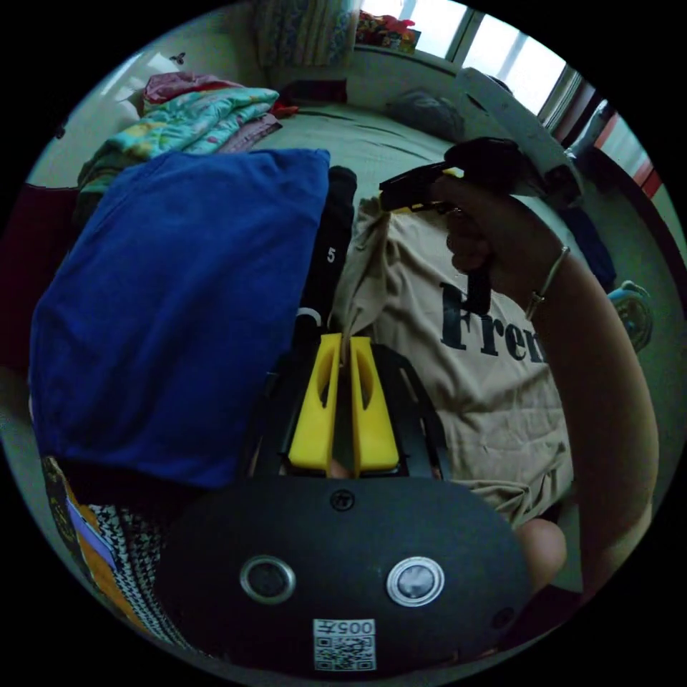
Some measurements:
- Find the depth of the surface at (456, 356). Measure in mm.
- about 331 millimetres
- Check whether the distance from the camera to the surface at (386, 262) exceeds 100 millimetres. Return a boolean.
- true
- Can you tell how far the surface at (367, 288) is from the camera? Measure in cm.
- about 30.6 centimetres
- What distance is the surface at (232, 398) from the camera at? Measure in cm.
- about 16.7 centimetres
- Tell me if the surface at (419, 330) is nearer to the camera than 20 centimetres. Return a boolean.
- false
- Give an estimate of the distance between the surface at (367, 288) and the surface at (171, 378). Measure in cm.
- about 28.3 centimetres
